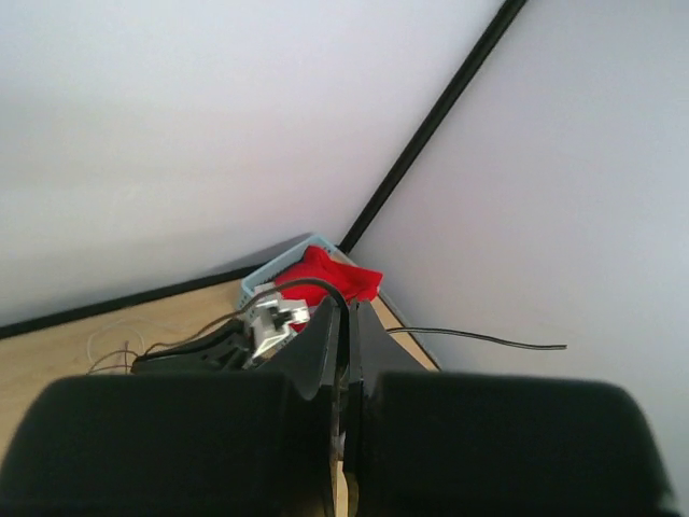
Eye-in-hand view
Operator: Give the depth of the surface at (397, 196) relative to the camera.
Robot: 110.6 centimeters
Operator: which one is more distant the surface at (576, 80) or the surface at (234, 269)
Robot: the surface at (234, 269)
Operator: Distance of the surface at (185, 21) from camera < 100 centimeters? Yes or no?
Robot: yes
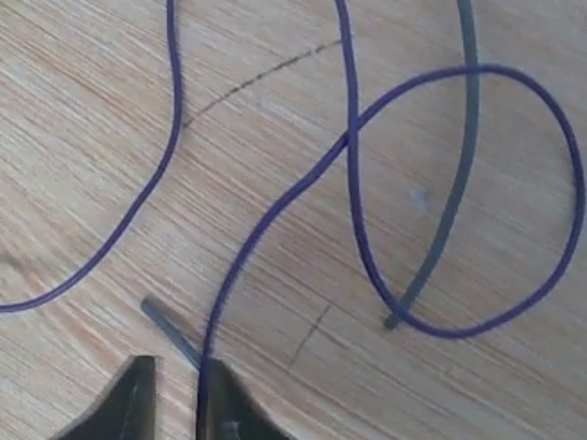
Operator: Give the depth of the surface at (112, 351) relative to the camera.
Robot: 16.8 centimeters
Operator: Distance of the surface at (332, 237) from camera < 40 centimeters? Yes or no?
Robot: yes
